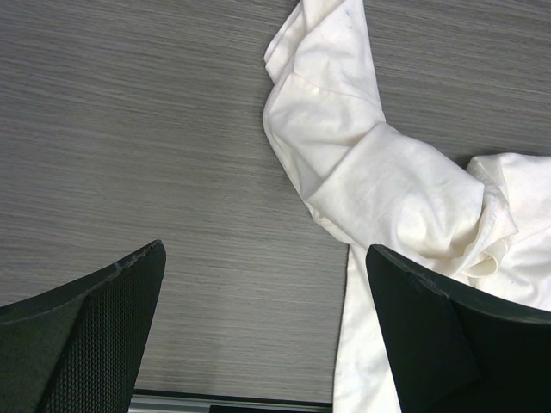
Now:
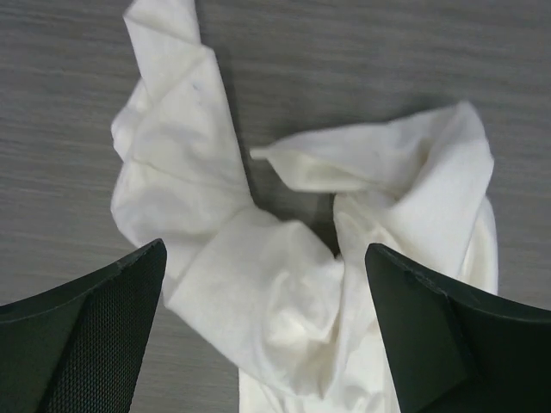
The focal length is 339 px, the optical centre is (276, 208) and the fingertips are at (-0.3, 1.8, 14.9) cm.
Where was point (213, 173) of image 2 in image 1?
[358, 88]
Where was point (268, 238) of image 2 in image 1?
[406, 147]
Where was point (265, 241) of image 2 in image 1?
[403, 148]
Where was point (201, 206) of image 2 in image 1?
[349, 114]
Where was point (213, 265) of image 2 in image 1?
[359, 163]
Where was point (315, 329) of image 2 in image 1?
[439, 235]
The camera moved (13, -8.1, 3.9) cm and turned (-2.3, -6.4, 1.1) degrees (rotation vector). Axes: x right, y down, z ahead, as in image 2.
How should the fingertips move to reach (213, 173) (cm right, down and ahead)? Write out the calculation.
Match in image 1: (358, 88)
Lens distortion: small
With the camera's turn undone = (358, 88) rotated by (2.3, 6.4, -1.1) degrees = (398, 66)
Disparity in x = 398 - 213 = 185 px
Pixels from centre = 398 - 276 = 122 px
Depth = (focal length * move right - pixels from centre * move ahead) / disparity = (339 * 13 - 122 * 3.9) / 185 = (4407 - 475.8) / 185 = 3931.2 / 185 = 21.2 cm
Right of the camera = (x - centre x) * depth / focal length = (213 - 276) * 21.2 / 339 = -3.9 cm
Down from the camera = (y - centre y) * depth / focal length = (173 - 208) * 21.2 / 339 = -2.2 cm
Offset = (right, down, depth) - fingertips = (-3.9, -2.2, 21.2) - (-0.3, 1.8, 14.9) = (-3.6, -4.0, 6.3) cm
Between the fingers? no
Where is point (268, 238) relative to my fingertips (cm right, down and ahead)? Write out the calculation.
Match in image 1: (406, 147)
Lens distortion: small
With the camera's turn undone = (406, 147) rotated by (2.3, 6.4, -1.1) degrees = (451, 126)
Disparity in x = 451 - 268 = 183 px
Pixels from centre = 451 - 276 = 175 px
Depth = (focal length * move right - pixels from centre * move ahead) / disparity = (339 * 13 - 175 * 3.9) / 183 = (4407 - 682.5) / 183 = 3724.5 / 183 = 20.4 cm
Right of the camera = (x - centre x) * depth / focal length = (268 - 276) * 20.4 / 339 = -0.5 cm
Down from the camera = (y - centre y) * depth / focal length = (238 - 208) * 20.4 / 339 = 1.8 cm
Offset = (right, down, depth) - fingertips = (-0.5, 1.8, 20.4) - (-0.3, 1.8, 14.9) = (-0.2, 0.0, 5.5) cm
Between the fingers? no
